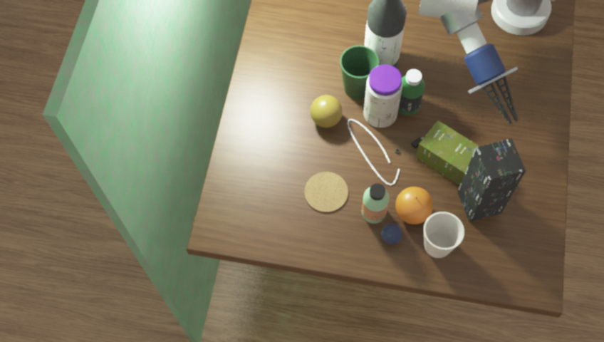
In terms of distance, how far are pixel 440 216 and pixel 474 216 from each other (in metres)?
0.085

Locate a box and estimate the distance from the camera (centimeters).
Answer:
[491, 179], 133.5 centimeters

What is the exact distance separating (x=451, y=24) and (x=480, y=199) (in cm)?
33.9

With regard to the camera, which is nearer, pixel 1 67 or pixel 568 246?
pixel 568 246

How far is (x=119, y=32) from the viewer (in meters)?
1.225

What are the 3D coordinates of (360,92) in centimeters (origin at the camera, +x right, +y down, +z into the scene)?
(12.2, -16.5, 160.6)

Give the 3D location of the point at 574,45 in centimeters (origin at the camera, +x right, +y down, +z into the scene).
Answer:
(97.4, -44.9, 274.1)

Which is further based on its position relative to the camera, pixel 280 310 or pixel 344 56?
pixel 280 310

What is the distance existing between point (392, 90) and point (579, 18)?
160.0 centimetres

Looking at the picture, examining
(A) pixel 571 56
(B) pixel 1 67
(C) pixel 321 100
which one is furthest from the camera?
(B) pixel 1 67

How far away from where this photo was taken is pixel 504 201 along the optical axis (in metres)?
1.461

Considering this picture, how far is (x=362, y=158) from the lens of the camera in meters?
1.579

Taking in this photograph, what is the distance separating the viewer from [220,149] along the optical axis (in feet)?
5.231

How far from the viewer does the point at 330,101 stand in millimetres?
1563

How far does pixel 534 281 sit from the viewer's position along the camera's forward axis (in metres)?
1.462

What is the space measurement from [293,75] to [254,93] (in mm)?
94

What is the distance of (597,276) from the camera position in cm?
237.4

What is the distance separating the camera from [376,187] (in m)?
1.436
